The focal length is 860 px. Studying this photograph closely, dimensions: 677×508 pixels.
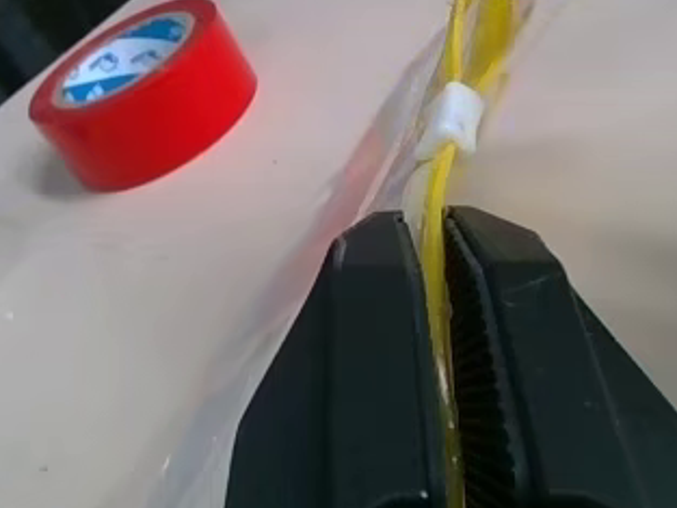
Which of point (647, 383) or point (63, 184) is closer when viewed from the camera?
point (647, 383)

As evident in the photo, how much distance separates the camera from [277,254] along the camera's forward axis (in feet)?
1.057

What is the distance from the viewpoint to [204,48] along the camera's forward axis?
15.76 inches

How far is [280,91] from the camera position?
420mm

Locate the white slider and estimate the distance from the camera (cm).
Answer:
(459, 111), 11.2 cm

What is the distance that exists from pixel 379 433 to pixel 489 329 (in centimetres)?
1.5

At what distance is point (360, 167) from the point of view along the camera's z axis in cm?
34.2

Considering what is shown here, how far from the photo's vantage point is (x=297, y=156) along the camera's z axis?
14.50 inches

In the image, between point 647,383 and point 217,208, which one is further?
point 217,208

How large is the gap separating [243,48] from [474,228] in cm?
40.6

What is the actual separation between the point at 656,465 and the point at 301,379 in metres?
0.028

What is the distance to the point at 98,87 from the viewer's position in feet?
1.393

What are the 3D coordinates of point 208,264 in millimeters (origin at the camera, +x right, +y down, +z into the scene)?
(-50, 4, 337)

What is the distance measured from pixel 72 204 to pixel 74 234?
0.028 m

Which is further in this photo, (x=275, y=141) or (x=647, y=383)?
(x=275, y=141)

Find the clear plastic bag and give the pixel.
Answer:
[187,502]

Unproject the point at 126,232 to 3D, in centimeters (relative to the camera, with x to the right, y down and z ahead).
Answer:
(-9.4, -0.9, 38.4)

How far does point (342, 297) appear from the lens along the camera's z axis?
77 mm

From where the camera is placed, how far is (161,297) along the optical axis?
335mm
